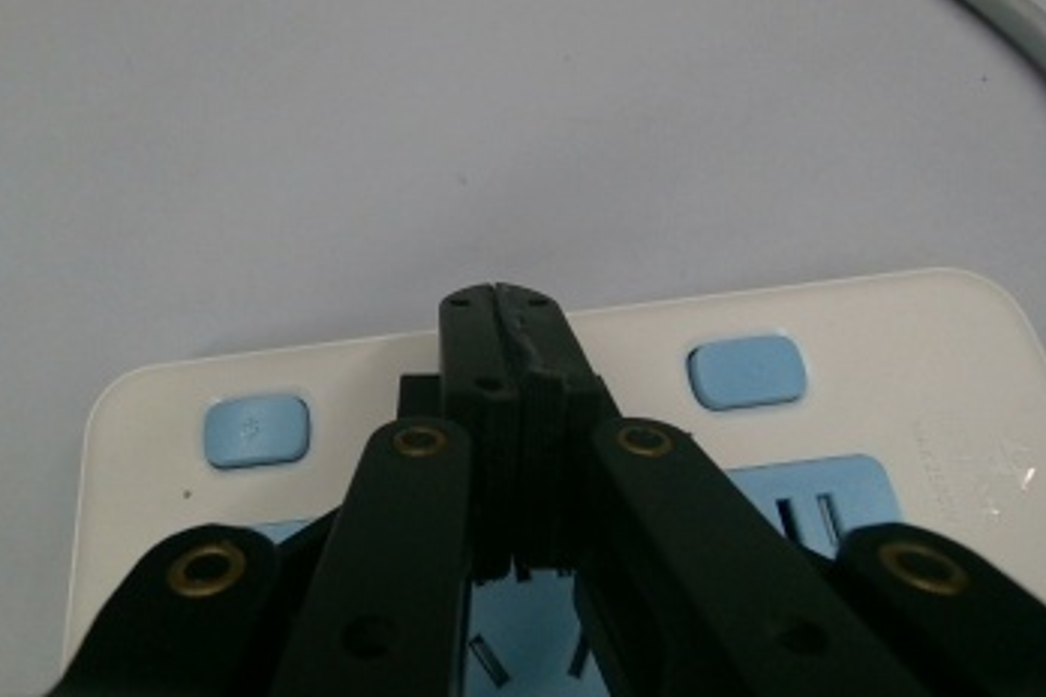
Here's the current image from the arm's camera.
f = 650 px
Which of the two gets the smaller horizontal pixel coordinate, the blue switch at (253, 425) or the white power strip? The blue switch
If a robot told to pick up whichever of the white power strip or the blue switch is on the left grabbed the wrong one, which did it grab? The white power strip
